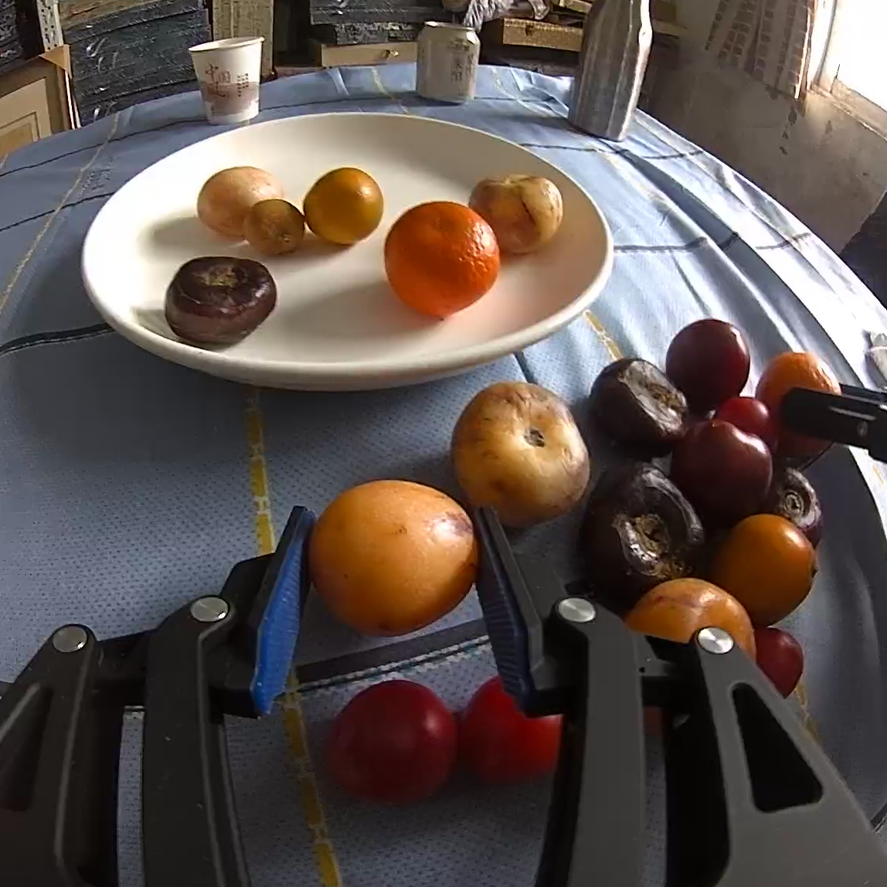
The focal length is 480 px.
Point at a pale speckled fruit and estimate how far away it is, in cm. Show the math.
Location: (520, 453)
Opposite edges: (486, 387), (548, 520)
Size in the image = √((548 - 486)² + (520 - 387)²) = 147 px
Actual size ≈ 4.3 cm
Distance = focal length · actual size / size in the image = 480 · 4.3 / 147 = 14.0 cm
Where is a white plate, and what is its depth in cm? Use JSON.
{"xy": [553, 327], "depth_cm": 14.7}
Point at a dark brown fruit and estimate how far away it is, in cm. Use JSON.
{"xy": [221, 300], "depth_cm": 16.0}
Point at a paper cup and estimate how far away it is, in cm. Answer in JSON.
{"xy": [226, 80], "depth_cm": 34.6}
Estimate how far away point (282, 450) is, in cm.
15.9
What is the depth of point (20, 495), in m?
0.14
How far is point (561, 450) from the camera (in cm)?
13.1
